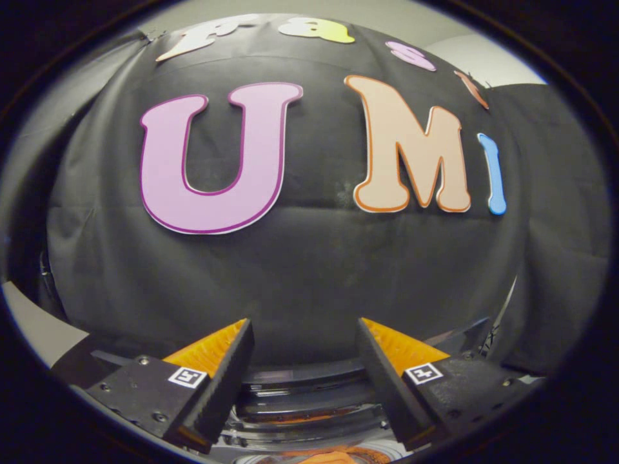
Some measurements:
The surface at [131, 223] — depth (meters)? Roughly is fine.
0.26
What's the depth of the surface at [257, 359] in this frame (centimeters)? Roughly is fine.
33
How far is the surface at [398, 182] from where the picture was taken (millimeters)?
327
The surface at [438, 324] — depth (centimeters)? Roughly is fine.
41
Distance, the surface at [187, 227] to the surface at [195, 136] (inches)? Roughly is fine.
6
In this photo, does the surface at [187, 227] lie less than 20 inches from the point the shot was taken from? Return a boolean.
true
